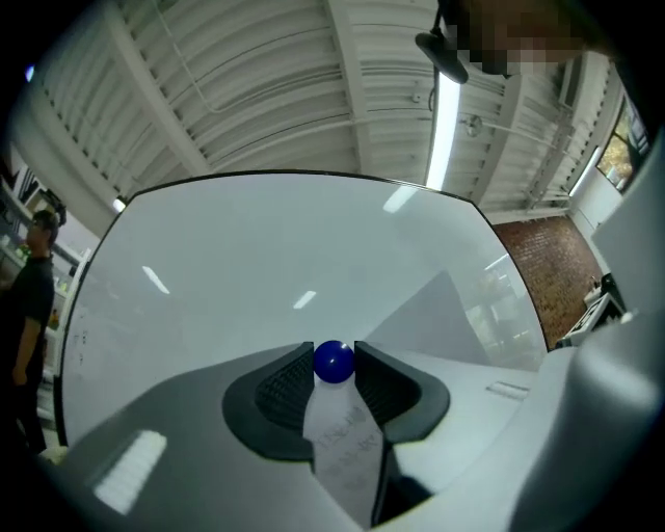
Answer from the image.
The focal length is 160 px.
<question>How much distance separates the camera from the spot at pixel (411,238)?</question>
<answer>approximately 283 mm</answer>
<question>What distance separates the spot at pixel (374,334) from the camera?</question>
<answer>approximately 178 mm</answer>
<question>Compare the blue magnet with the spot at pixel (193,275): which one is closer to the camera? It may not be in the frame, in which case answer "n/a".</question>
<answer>the blue magnet</answer>
